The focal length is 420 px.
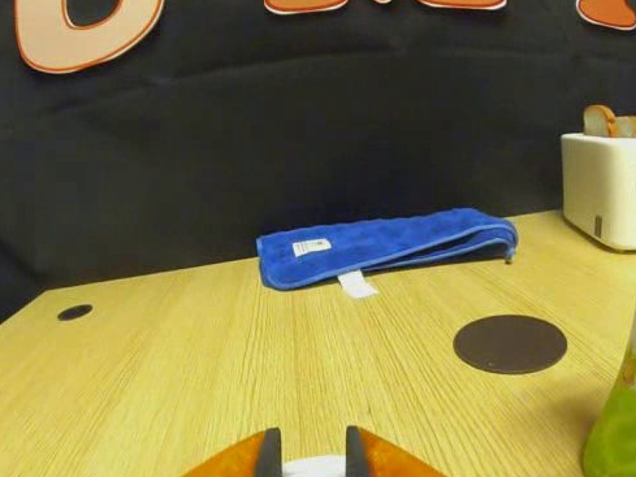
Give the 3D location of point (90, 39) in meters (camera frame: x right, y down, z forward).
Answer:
(-0.350, -0.360, 0.510)

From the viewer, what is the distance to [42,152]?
553 mm

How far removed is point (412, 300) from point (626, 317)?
0.750 feet

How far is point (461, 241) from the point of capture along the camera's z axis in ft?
1.684

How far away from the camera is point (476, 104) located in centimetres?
57.2

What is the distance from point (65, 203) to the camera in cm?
59.4

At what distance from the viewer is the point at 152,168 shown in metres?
0.601

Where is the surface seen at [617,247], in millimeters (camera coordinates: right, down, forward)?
(389, 7, 440)

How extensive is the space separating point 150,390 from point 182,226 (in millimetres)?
369

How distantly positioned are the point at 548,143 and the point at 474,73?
6.75 inches

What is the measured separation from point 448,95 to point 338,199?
0.822ft

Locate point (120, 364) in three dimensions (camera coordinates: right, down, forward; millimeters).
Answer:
(-203, 145, 373)

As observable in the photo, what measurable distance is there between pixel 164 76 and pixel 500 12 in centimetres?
51.6

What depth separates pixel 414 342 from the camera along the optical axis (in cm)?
35.2

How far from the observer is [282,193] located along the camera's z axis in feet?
2.078

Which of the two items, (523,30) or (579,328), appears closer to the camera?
(579,328)

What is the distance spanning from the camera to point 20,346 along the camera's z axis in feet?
1.398

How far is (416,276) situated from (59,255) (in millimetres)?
587

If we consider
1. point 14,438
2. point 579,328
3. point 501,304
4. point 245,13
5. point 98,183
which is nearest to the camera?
point 14,438

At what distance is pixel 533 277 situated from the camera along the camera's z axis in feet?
1.393

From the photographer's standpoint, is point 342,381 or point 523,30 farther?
point 523,30

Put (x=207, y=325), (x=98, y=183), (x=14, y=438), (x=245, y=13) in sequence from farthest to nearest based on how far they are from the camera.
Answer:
(x=98, y=183) → (x=245, y=13) → (x=207, y=325) → (x=14, y=438)

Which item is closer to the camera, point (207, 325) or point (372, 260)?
point (207, 325)
